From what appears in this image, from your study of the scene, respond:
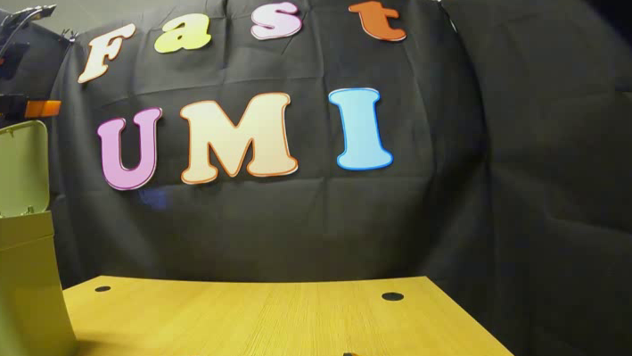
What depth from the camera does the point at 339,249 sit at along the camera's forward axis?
786mm

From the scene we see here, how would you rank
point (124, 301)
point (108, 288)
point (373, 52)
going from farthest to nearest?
point (373, 52) > point (108, 288) > point (124, 301)

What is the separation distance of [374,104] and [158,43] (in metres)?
0.823

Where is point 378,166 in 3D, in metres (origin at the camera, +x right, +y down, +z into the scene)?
(0.173, -0.043, 0.811)

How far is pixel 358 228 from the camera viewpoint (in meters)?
0.790

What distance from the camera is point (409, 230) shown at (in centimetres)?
78.5

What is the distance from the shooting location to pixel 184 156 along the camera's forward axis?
849 millimetres

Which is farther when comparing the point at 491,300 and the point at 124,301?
the point at 491,300

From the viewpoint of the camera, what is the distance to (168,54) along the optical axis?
90.4 centimetres

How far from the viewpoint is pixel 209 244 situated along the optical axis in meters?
0.808

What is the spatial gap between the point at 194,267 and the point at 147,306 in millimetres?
279

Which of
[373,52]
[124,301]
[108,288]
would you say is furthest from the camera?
[373,52]

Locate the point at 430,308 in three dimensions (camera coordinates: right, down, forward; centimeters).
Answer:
(23.9, 26.9, 49.8)

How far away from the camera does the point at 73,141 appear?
0.851 meters

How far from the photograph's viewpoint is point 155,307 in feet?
1.694

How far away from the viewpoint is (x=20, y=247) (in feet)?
0.724

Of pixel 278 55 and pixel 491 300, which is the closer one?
pixel 491 300

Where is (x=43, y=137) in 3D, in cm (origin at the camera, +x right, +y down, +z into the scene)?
(-43.4, -12.2, 33.1)

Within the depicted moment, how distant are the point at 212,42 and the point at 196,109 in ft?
1.030

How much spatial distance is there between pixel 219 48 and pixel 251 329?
972 mm

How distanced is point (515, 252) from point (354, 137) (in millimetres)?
589

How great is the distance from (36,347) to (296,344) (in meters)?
0.395
